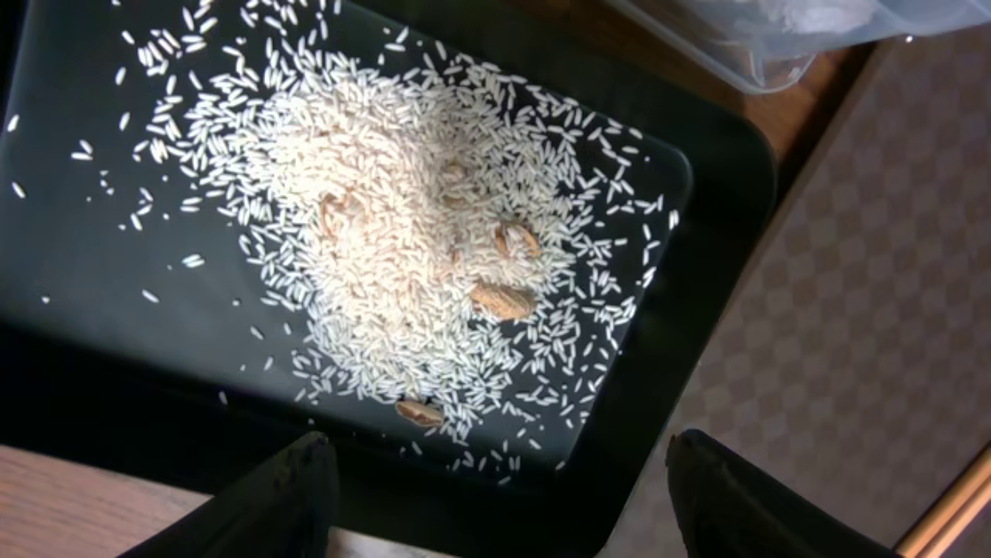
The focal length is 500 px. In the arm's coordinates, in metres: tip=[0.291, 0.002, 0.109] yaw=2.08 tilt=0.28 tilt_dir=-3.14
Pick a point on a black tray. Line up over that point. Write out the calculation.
Black tray: pixel (132, 419)
Going straight down, the gripper lands at: (458, 305)
Offset right in the image ≈ -0.122 m
Offset up in the image ≈ -0.037 m
Image right, in the arm's axes = (cos(yaw), sin(yaw)) = (cos(2.08), sin(2.08)) = (-0.487, 0.873)
Image up, in the arm's axes = (-sin(yaw), cos(yaw)) = (-0.873, -0.487)
Move = offset right × image right + offset up × image up = -0.122 × (-0.487, 0.873) + (-0.037) × (-0.873, -0.487) = (0.092, -0.088) m
New position = tip + move = (0.291, 0.002) + (0.092, -0.088) = (0.383, -0.086) m
Length of the move = √(0.092² + (-0.088)²) = 0.127 m
Lined up to begin with (within 0.02 m)? 0.127 ≥ 0.02, so no
